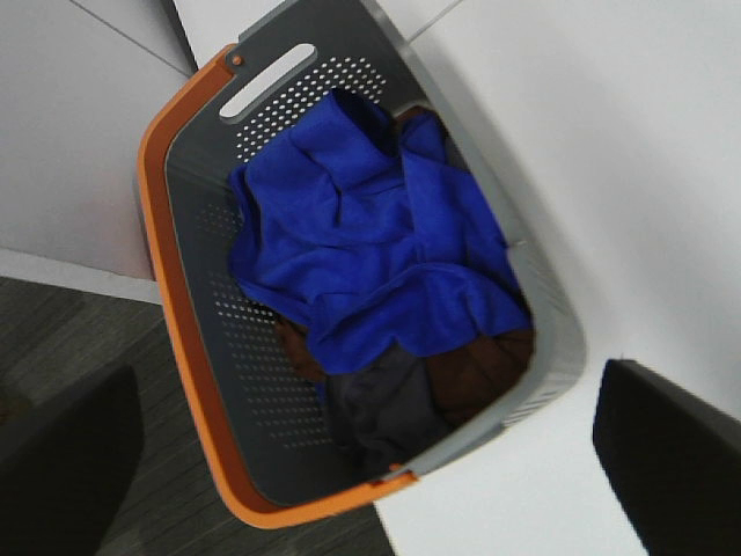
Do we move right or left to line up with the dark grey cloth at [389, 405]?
I'd say right.
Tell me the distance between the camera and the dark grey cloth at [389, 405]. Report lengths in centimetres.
Maybe 48.0 cm.
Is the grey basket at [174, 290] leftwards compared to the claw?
yes
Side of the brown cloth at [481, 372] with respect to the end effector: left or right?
The answer is right.
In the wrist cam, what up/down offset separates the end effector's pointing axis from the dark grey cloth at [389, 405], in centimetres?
You need 21.8 cm down.
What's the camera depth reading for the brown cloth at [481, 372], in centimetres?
Depth: 46.2 cm.
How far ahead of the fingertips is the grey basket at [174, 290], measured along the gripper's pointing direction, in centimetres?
Looks like 32.6 cm.
